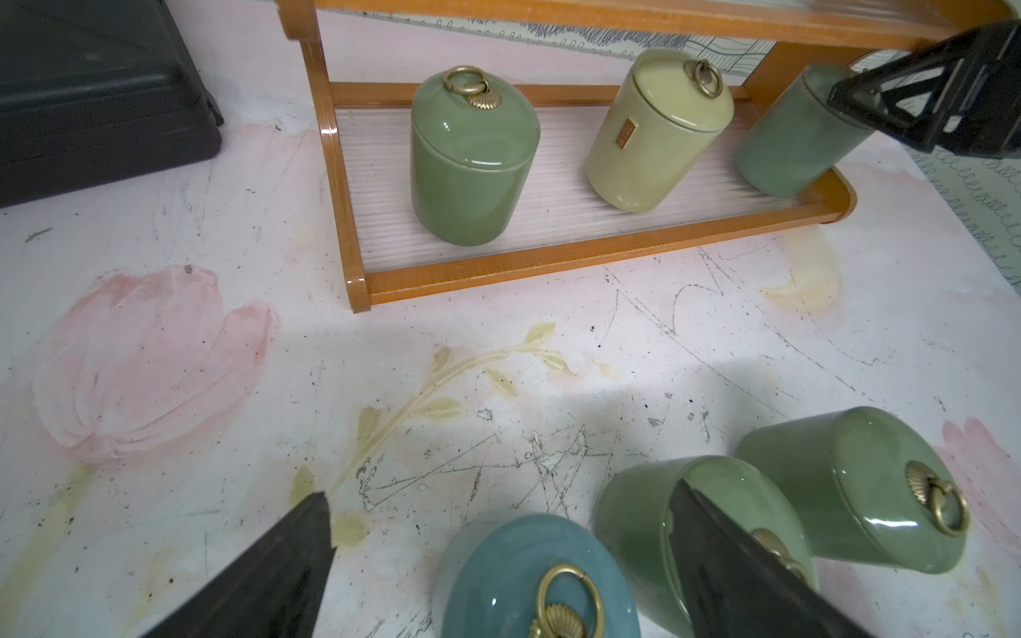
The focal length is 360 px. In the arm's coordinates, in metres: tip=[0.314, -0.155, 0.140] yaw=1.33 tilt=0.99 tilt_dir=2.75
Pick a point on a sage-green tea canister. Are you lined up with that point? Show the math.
Sage-green tea canister: pixel (473, 116)
Spot straight below the gripper: (454, 518)
Gap right in the image ≈ -0.012 m (measured in the arm's xy plane; from this camera angle, the point appears right of the landing spot)
Gap up in the image ≈ 0.176 m
Image right, in the arm's axes = (cos(yaw), sin(yaw)) = (cos(1.33), sin(1.33)) = (0.238, 0.971)
Image up, in the arm's axes = (-sin(yaw), cos(yaw)) = (-0.971, 0.238)
Move = gap right × image right + gap up × image up = -0.012 × (0.238, 0.971) + 0.176 × (-0.971, 0.238) = (-0.174, 0.030) m
Target = tip + move = (0.314, -0.155) + (-0.174, 0.030) = (0.140, -0.125) m
Distance to move = √((-0.174)² + 0.030²) = 0.177 m
Lined up (within 0.02 m)? 0.177 ≥ 0.02, so no
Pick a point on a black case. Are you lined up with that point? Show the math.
Black case: pixel (108, 107)
Spot straight below the gripper: (454, 518)
Gap right in the image ≈ -0.213 m
Gap up in the image ≈ 0.190 m
Image right, in the arm's axes = (cos(yaw), sin(yaw)) = (cos(1.33), sin(1.33)) = (0.238, 0.971)
Image up, in the arm's axes = (-sin(yaw), cos(yaw)) = (-0.971, 0.238)
Move = gap right × image right + gap up × image up = -0.213 × (0.238, 0.971) + 0.190 × (-0.971, 0.238) = (-0.235, -0.162) m
Target = tip + move = (0.314, -0.155) + (-0.235, -0.162) = (0.079, -0.317) m
Distance to move = √((-0.235)² + (-0.162)²) = 0.285 m
Lined up (within 0.02 m)? 0.285 ≥ 0.02, so no
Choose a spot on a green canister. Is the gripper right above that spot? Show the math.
Green canister: pixel (803, 136)
Spot straight below the gripper: (454, 518)
Gap right in the image ≈ 0.284 m
Gap up in the image ≈ 0.279 m
Image right, in the arm's axes = (cos(yaw), sin(yaw)) = (cos(1.33), sin(1.33)) = (0.238, 0.971)
Image up, in the arm's axes = (-sin(yaw), cos(yaw)) = (-0.971, 0.238)
Move = gap right × image right + gap up × image up = 0.284 × (0.238, 0.971) + 0.279 × (-0.971, 0.238) = (-0.203, 0.342) m
Target = tip + move = (0.314, -0.155) + (-0.203, 0.342) = (0.111, 0.187) m
Distance to move = √((-0.203)² + 0.342²) = 0.398 m
Lined up (within 0.02 m)? 0.398 ≥ 0.02, so no
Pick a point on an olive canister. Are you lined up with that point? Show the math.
Olive canister: pixel (671, 111)
Spot straight below the gripper: (454, 518)
Gap right in the image ≈ 0.119 m
Gap up in the image ≈ 0.221 m
Image right, in the arm's axes = (cos(yaw), sin(yaw)) = (cos(1.33), sin(1.33)) = (0.238, 0.971)
Image up, in the arm's axes = (-sin(yaw), cos(yaw)) = (-0.971, 0.238)
Move = gap right × image right + gap up × image up = 0.119 × (0.238, 0.971) + 0.221 × (-0.971, 0.238) = (-0.186, 0.168) m
Target = tip + move = (0.314, -0.155) + (-0.186, 0.168) = (0.128, 0.013) m
Distance to move = √((-0.186)² + 0.168²) = 0.251 m
Lined up (within 0.02 m)? 0.251 ≥ 0.02, so no
